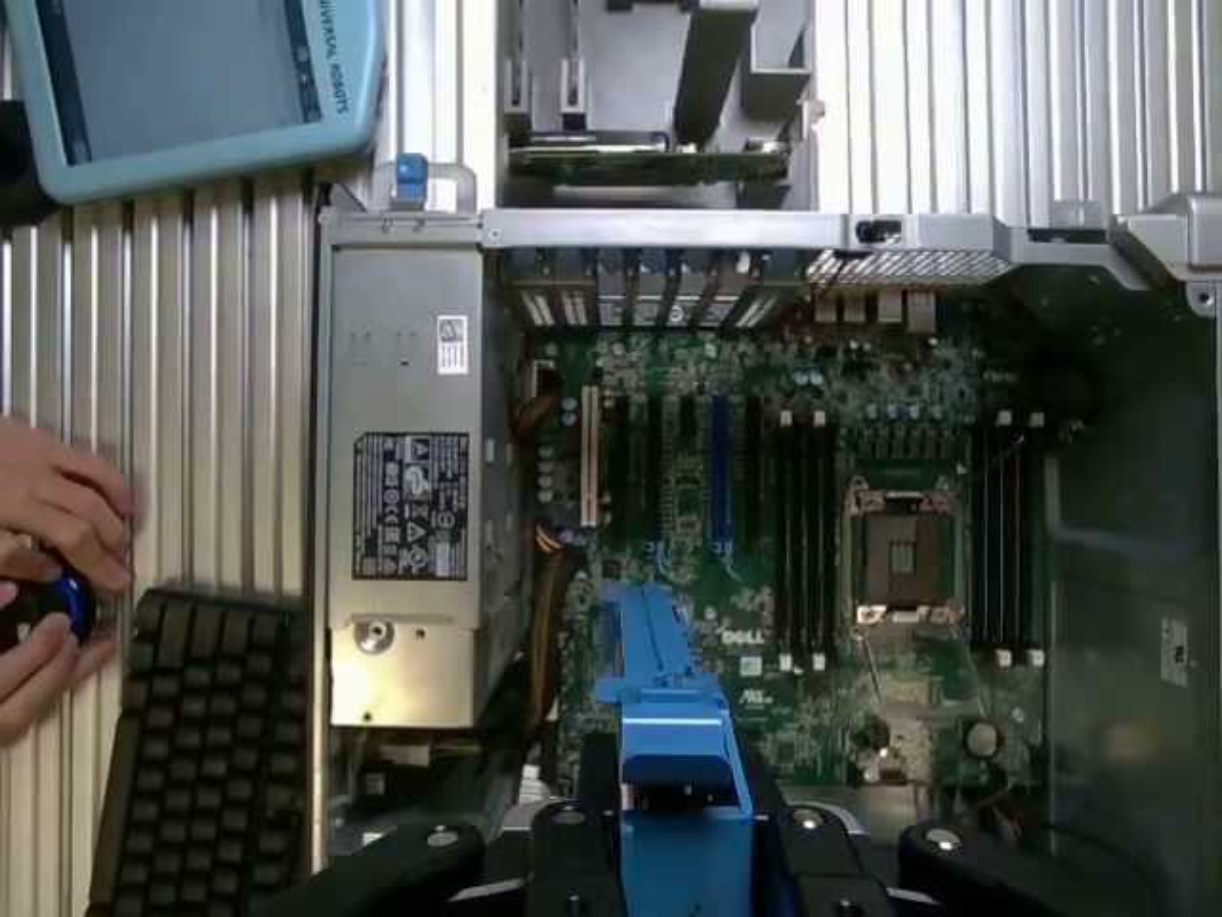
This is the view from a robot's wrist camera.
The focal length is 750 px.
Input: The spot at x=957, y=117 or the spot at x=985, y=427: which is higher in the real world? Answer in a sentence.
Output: The spot at x=985, y=427 is higher.
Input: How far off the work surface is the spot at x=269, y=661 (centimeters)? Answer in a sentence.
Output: It's 4 cm up.
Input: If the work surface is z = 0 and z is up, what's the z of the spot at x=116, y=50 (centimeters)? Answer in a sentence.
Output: It's 3 cm up.
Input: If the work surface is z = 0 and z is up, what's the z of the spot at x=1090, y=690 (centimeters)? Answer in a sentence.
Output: It's 6 cm up.
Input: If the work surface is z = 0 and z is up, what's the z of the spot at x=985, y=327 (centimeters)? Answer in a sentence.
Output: Its height is 2 cm.
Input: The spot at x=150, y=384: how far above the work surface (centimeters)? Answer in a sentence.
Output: It's 0 cm up.
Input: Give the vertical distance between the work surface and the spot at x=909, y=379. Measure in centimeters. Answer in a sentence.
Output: Its height is 2 cm.
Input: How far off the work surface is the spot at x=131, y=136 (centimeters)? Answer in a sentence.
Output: Its height is 3 cm.
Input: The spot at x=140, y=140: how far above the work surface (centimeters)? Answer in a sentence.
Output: It's 3 cm up.
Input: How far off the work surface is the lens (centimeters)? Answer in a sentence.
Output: The camera is at 50 cm.
